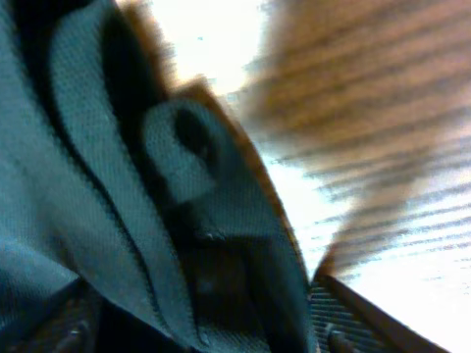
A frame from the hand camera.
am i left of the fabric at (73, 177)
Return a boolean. False
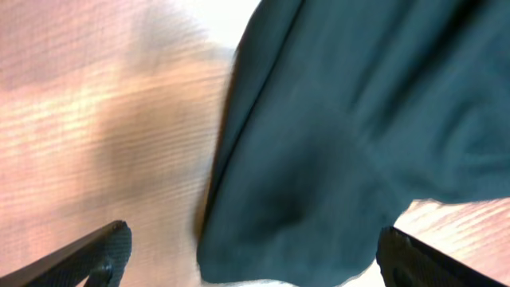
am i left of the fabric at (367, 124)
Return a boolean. True
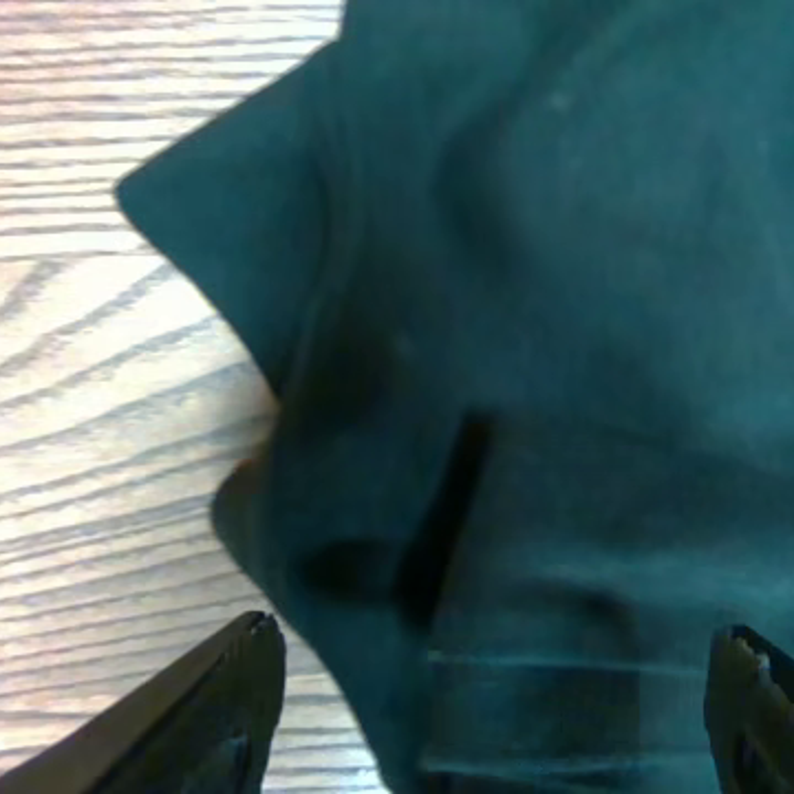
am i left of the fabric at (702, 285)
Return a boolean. True
